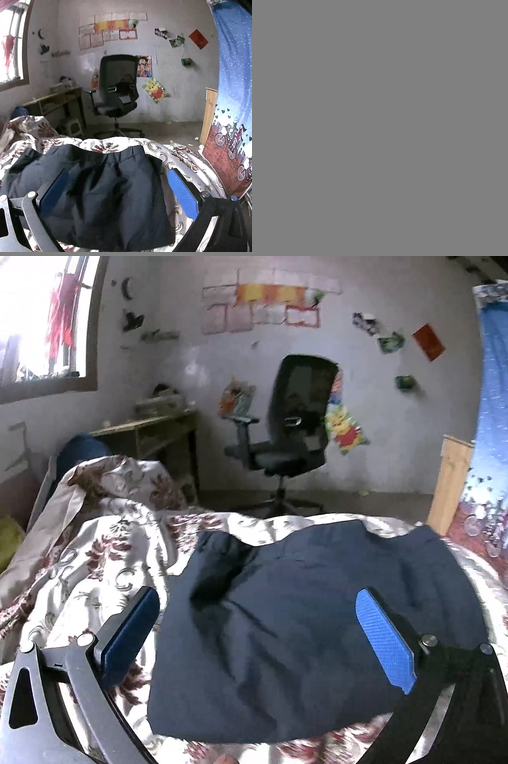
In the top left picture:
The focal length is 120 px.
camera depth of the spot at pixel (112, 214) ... 202 mm
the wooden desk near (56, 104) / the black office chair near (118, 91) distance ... 708 mm
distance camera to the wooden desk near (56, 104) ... 1150 mm
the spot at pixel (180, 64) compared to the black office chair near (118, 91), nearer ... the black office chair near (118, 91)
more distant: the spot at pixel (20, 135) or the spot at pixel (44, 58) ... the spot at pixel (44, 58)
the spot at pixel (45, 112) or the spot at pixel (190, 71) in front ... the spot at pixel (45, 112)
